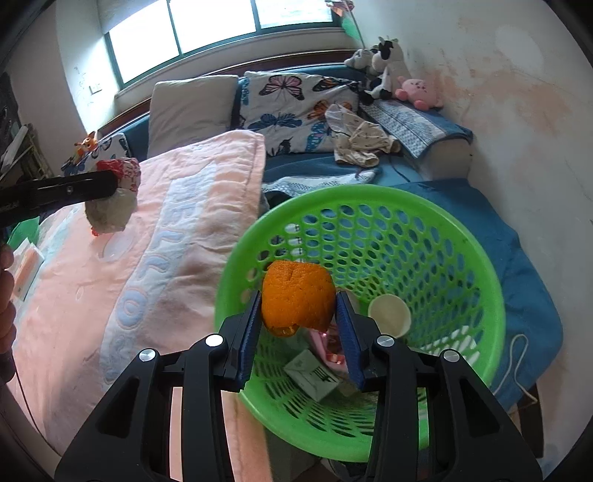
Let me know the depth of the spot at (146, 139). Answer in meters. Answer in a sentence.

The spot at (146, 139) lies at roughly 1.032 m from the camera.

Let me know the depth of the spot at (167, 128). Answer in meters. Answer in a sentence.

The spot at (167, 128) lies at roughly 0.943 m from the camera.

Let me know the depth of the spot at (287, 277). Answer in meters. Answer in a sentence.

The spot at (287, 277) lies at roughly 0.119 m from the camera.

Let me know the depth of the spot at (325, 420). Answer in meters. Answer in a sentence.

The spot at (325, 420) lies at roughly 0.154 m from the camera.

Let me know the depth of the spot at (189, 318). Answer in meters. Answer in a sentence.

The spot at (189, 318) lies at roughly 0.185 m from the camera.

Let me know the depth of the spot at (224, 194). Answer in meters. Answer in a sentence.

The spot at (224, 194) lies at roughly 0.307 m from the camera.

